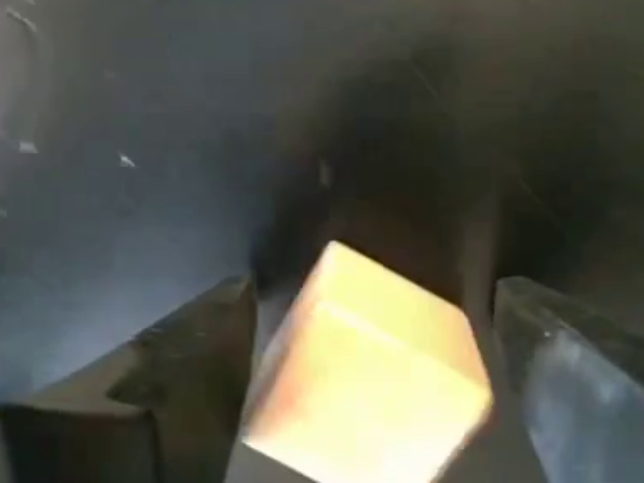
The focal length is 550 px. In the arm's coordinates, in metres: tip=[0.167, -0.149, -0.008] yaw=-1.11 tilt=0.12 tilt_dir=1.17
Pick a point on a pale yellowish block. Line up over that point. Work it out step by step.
Pale yellowish block: pixel (364, 392)
Spot straight below the gripper: (383, 300)
Offset right in the picture ~ -0.003 m
Offset up in the picture ~ -0.002 m
Picture right, in the arm's axes = (cos(yaw), sin(yaw)) = (cos(-1.11), sin(-1.11)) = (0.445, -0.896)
Picture up, in the arm's axes = (-sin(yaw), cos(yaw)) = (0.896, 0.445)
Move = offset right * picture right + offset up * picture up = -0.003 * (0.445, -0.896) + (-0.002) * (0.896, 0.445) = (-0.003, 0.002) m
Goal = tip + move = (0.167, -0.149) + (-0.003, 0.002) = (0.164, -0.147) m
Distance to move = sqrt((-0.003)**2 + 0.002**2) = 0.004 m
Already lined up (within 0.02 m)? 0.004 < 0.02, so yes
